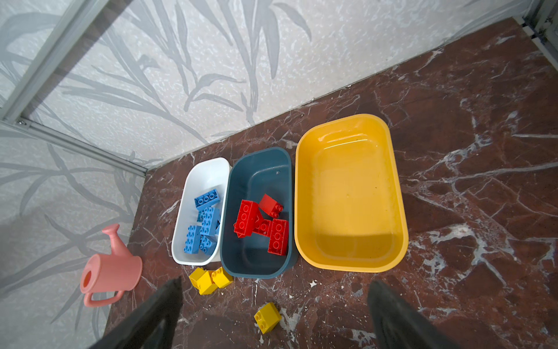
Is the gap between the gripper fingertips and the yellow lego @ (268, 318) at most 20 centimeters, measured in a straight line?
Nope.
which way do i move the gripper sideways to line up with the yellow tub @ (351, 235)?
Right.
Compared to the yellow tub @ (351, 235), which way vertically is the yellow lego @ (268, 318) in the image, down or up?
Down.
Would a 9 centimeters advance of the gripper push its fingertips past the spot where they're even with the yellow tub @ (351, 235)?
Nope.
